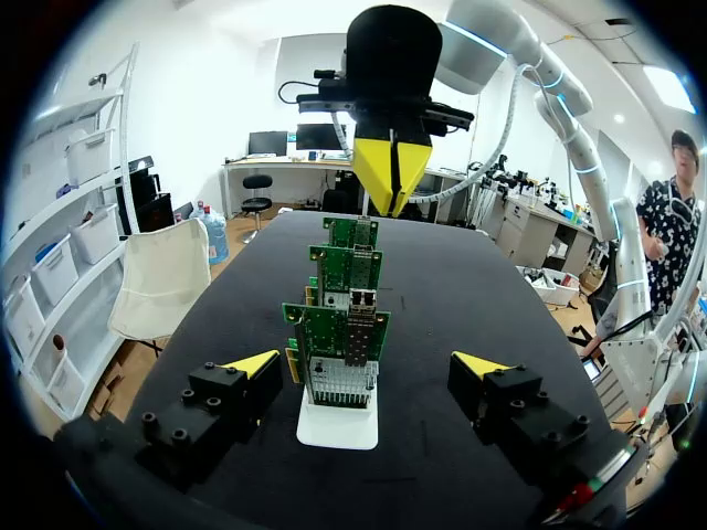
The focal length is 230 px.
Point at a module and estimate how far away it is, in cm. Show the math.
Pixel: (335, 350)
Endpoints: (284, 313), (388, 313)
Apparent span = 388 - 284 = 104 px
Actual span ≈ 6.4 cm
Distance from the camera = focal length * actual span / apparent span = 230 * 6.4 / 104 = 14.2 cm
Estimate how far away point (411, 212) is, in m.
2.60
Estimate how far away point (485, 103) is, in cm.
211.9
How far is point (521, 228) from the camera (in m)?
1.61
